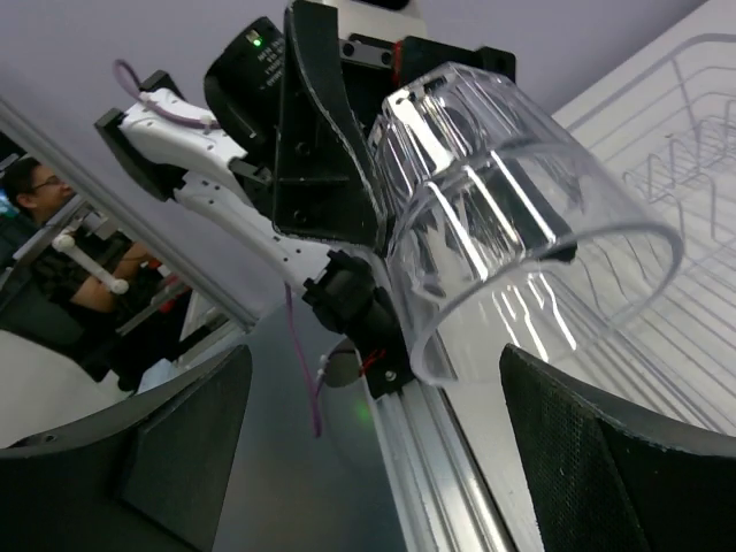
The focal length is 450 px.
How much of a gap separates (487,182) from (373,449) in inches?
17.73

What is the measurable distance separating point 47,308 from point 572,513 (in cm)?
189.1

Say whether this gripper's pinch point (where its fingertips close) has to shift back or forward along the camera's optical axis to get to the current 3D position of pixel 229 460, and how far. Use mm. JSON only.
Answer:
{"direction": "back", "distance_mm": 25}

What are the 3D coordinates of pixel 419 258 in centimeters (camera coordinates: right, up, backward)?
(1.3, 0.8, -14.1)

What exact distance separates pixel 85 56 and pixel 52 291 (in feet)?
4.038

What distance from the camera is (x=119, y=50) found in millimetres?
626

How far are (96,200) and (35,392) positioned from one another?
2.041 m

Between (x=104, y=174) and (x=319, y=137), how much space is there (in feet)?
2.179

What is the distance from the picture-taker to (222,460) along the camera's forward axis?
0.390 ft

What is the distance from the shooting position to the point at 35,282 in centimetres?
152.2

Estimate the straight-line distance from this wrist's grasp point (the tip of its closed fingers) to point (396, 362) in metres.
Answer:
0.438

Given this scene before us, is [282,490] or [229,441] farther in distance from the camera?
[282,490]

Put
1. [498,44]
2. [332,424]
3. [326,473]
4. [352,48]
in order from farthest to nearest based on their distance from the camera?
1. [498,44]
2. [332,424]
3. [326,473]
4. [352,48]

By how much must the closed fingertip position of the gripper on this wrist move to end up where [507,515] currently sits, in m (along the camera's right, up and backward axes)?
(0.115, -0.185, -0.242)

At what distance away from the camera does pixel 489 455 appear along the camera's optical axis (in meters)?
0.438

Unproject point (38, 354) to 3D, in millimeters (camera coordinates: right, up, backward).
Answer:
(-1681, -355, -2217)

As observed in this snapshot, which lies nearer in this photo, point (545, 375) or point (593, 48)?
point (545, 375)

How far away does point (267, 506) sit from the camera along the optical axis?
1.837 feet

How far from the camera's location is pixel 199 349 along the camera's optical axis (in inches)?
37.58

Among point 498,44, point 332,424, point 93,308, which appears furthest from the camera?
point 93,308

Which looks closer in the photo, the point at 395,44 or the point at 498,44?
the point at 395,44

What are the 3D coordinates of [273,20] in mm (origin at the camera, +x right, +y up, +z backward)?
(-150, 380, -646)

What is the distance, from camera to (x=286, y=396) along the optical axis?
27.00 inches

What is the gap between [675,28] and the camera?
2.406 ft

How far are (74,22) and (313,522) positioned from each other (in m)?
0.711

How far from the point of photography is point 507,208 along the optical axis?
5.11 inches

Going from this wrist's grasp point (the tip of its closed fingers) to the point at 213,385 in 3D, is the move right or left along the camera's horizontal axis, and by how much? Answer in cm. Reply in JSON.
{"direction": "left", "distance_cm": 4.0}
